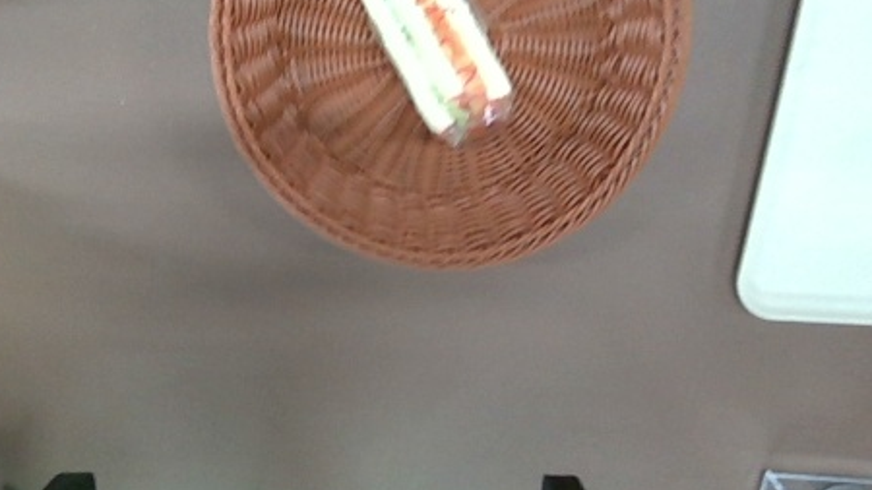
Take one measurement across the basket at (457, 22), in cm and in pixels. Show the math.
Actual size ≈ 28.8 cm
Endpoints: (212, 22), (688, 22)
Apparent size = 688 - 212 = 476 px
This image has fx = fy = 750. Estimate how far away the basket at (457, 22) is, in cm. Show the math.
Depth = focal length * actual size / apparent size = 750 * 28.8 / 476 = 45.4 cm
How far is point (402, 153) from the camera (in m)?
0.53
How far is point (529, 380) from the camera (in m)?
0.61
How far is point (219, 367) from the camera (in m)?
0.61
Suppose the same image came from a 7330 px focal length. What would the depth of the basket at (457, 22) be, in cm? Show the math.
Depth = focal length * actual size / apparent size = 7330 * 28.8 / 476 = 443.5 cm
